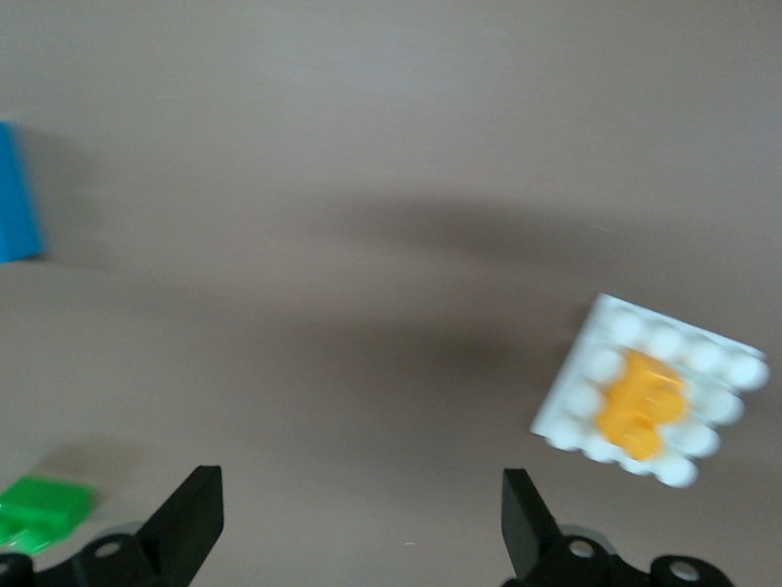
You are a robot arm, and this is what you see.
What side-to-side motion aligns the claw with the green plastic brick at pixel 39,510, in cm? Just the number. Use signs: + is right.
-30.0

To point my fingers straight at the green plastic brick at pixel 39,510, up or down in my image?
down

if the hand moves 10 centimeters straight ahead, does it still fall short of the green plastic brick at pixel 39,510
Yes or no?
yes

